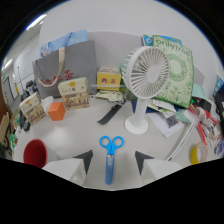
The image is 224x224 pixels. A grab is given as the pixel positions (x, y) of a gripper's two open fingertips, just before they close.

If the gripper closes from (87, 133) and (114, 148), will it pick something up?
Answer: No

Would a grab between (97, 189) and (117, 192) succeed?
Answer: No

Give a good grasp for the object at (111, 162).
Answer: [[101, 159], [119, 160]]

